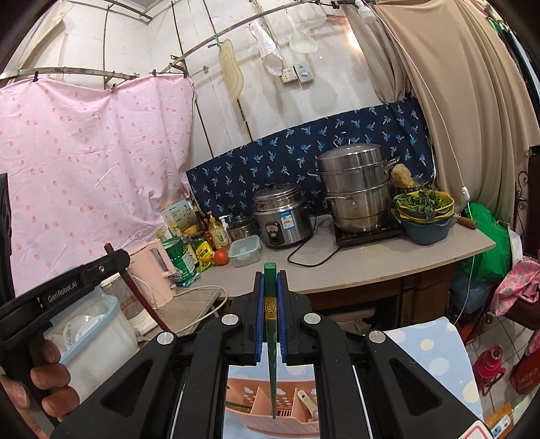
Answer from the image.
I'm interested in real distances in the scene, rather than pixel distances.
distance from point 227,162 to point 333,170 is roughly 67.4 centimeters
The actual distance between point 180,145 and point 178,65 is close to 59.1 centimeters.
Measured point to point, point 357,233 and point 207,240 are 76.6 centimeters apart.
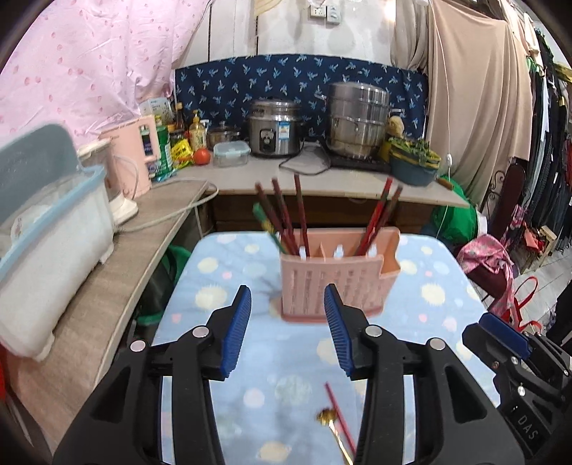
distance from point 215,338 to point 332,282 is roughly 23.8 centimeters
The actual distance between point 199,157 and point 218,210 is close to 25.3 centimeters.
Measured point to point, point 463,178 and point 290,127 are 119.2 centimeters apart.
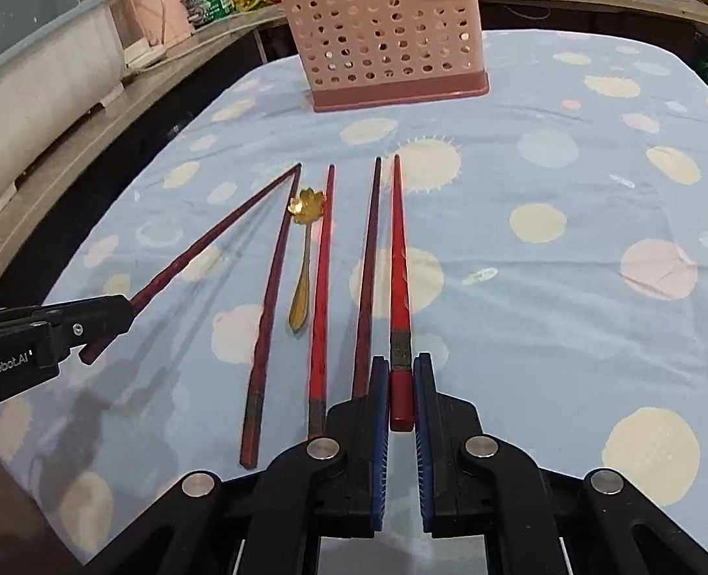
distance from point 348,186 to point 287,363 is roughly 14.8 centimeters
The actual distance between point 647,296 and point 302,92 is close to 44.2 centimeters.
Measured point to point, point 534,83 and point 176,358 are 39.9 centimeters apart.
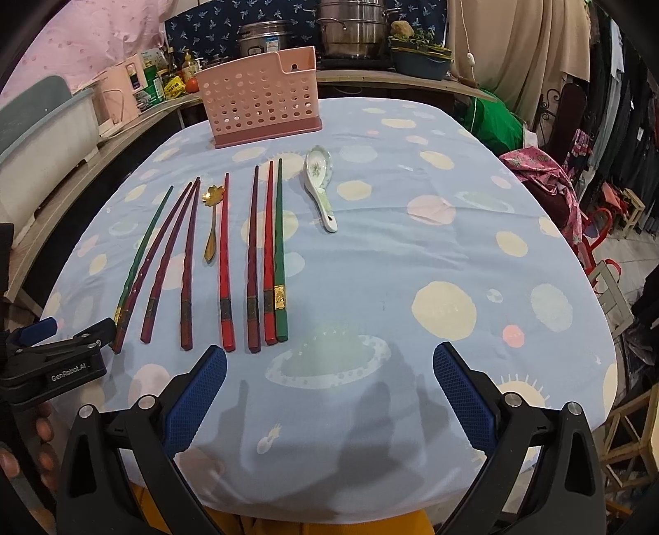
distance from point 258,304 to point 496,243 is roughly 21.1 centimeters
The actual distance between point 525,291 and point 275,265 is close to 20.5 centimeters.
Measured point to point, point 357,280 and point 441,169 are 20.0 centimeters apart.
